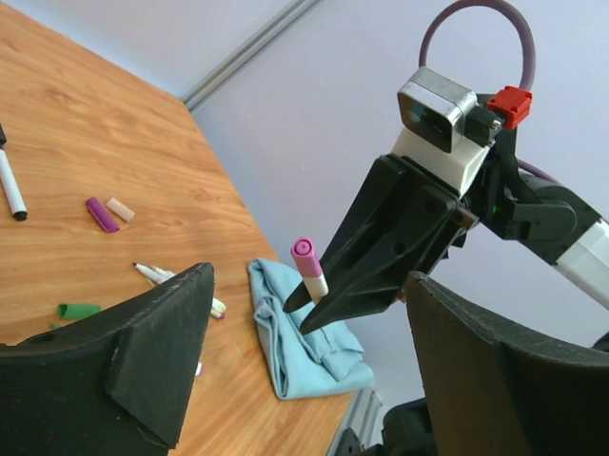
The sideways correction needed to align the end effector with the white marker @ x=11, y=189 is 10.0 inches to the left.
Along the gripper's pointing direction, the purple cap @ x=303, y=252 lies ahead of the fingertips by 1.3 inches.
The approach depth from the fingertips to the white marker @ x=11, y=189 is about 5.4 inches.
